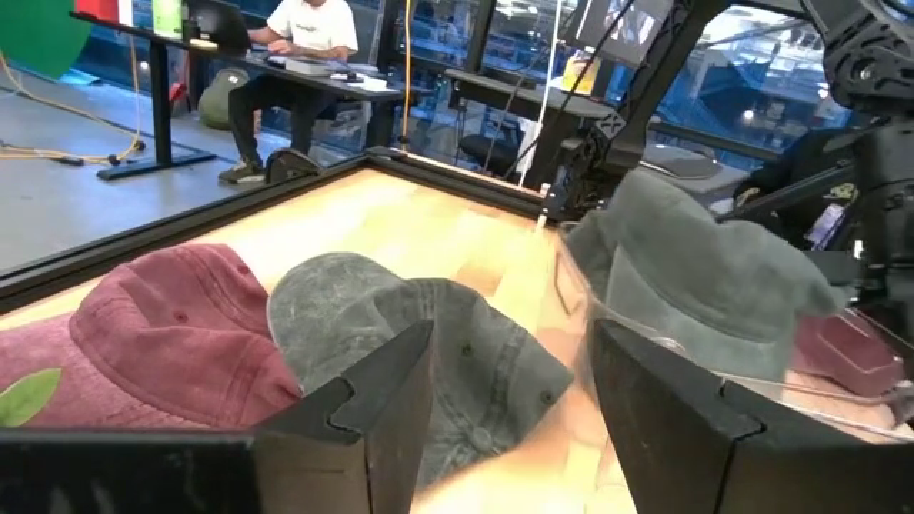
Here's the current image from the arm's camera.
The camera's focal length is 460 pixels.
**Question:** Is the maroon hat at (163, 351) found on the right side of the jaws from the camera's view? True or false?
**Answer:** False

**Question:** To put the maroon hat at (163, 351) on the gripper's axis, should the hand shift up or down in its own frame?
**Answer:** Down

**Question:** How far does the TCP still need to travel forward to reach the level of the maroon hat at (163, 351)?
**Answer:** 11 centimeters

